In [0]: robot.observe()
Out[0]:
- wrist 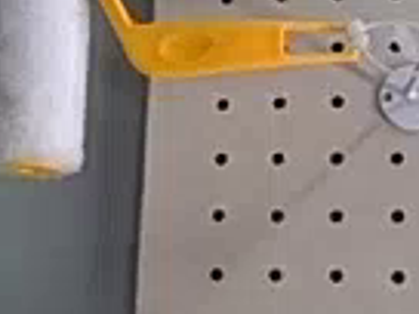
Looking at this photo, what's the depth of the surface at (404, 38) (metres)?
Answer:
around 0.336 meters
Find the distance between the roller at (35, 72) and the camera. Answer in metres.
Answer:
around 0.277 meters
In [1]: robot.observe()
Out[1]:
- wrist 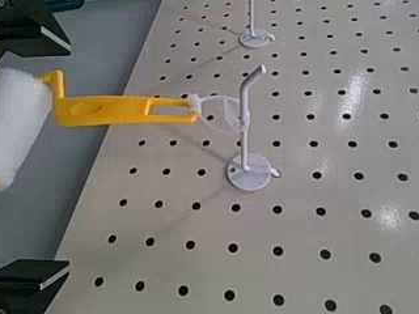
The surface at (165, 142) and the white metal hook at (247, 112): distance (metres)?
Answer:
around 0.109 meters
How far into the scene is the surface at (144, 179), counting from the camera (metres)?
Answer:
around 0.227 meters
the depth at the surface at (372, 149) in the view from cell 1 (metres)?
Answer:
around 0.214 meters
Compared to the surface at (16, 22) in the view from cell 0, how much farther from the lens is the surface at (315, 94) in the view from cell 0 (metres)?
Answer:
around 0.058 meters
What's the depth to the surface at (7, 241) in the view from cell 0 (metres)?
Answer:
around 0.378 meters
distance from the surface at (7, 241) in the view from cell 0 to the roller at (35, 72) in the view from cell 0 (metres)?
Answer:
around 0.137 meters
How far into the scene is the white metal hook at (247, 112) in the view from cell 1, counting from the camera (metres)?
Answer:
around 0.156 meters
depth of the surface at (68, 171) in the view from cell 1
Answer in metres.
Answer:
around 0.280 meters
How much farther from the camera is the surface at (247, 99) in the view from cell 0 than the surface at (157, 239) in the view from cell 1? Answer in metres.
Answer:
0.146 meters
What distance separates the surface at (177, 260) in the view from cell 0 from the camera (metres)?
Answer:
around 0.327 meters
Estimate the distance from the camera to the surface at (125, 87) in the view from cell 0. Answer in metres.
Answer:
around 0.388 meters
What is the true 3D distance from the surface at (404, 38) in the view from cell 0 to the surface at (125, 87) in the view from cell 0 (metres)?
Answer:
around 0.156 meters
